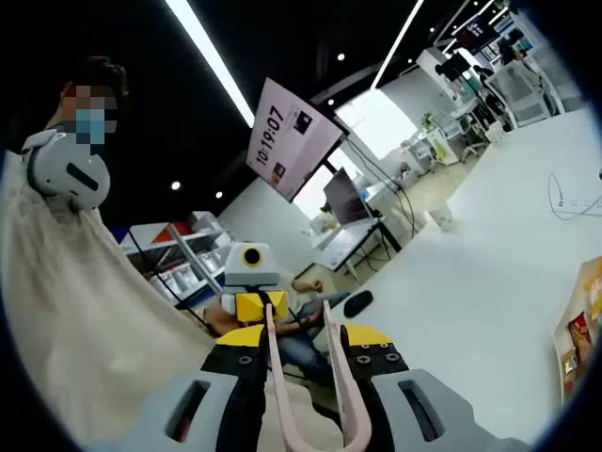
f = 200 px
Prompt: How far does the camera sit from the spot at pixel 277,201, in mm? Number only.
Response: 4561

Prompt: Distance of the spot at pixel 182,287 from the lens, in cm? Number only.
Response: 155.9

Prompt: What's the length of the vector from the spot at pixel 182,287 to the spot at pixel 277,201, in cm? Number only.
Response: 328.3

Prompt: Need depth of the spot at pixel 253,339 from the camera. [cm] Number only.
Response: 8.5

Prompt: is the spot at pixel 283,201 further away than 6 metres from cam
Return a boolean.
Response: false

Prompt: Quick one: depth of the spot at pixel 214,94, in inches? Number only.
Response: 80.5

